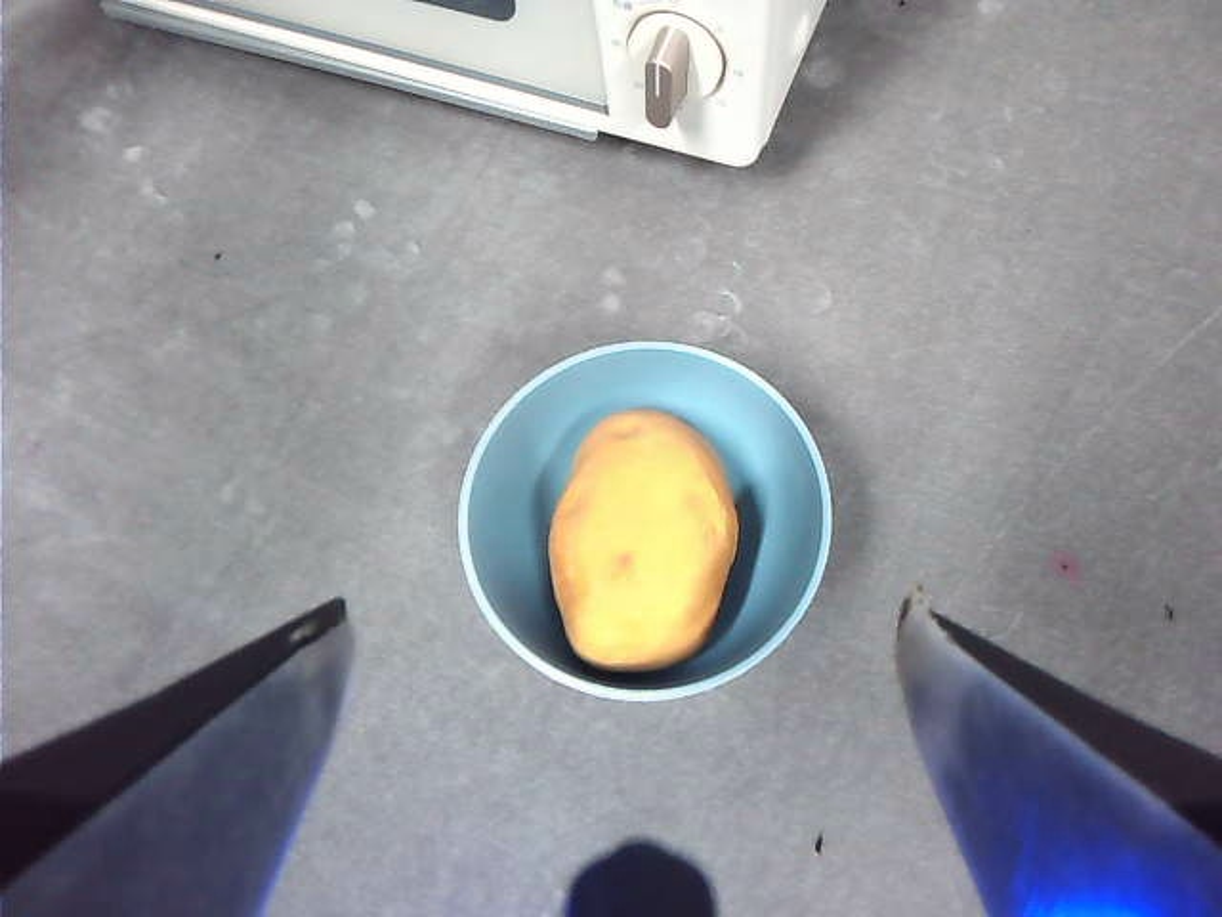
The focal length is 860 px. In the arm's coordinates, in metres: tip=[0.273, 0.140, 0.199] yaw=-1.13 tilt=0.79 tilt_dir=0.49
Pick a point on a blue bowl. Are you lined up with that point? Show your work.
Blue bowl: pixel (501, 554)
Spot straight below the gripper: (647, 746)
Gap right in the picture ~ -0.050 m
Gap up in the picture ~ 0.059 m
Picture right, in the arm's axes = (cos(yaw), sin(yaw)) = (cos(-1.13), sin(-1.13)) = (0.427, -0.904)
Picture up, in the arm's axes = (-sin(yaw), cos(yaw)) = (0.904, 0.427)
Move = gap right * picture right + gap up * picture up = -0.050 * (0.427, -0.904) + 0.059 * (0.904, 0.427) = (0.032, 0.070) m
New position = tip + move = (0.273, 0.140) + (0.032, 0.070) = (0.305, 0.210) m
Distance to move = sqrt(0.032**2 + 0.070**2) = 0.077 m
Lined up (within 0.02 m)? 0.077 >= 0.02, so no
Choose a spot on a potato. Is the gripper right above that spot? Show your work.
Potato: pixel (644, 537)
Spot straight below the gripper: (647, 746)
Gap right in the picture ~ 0.000 m
Gap up in the picture ~ 0.057 m
Picture right, in the arm's axes = (cos(yaw), sin(yaw)) = (cos(-1.13), sin(-1.13)) = (0.427, -0.904)
Picture up, in the arm's axes = (-sin(yaw), cos(yaw)) = (0.904, 0.427)
Move = gap right * picture right + gap up * picture up = 0.000 * (0.427, -0.904) + 0.057 * (0.904, 0.427) = (0.052, 0.024) m
New position = tip + move = (0.273, 0.140) + (0.052, 0.024) = (0.325, 0.164) m
Distance to move = sqrt(0.052**2 + 0.024**2) = 0.057 m
Lined up (within 0.02 m)? 0.057 >= 0.02, so no
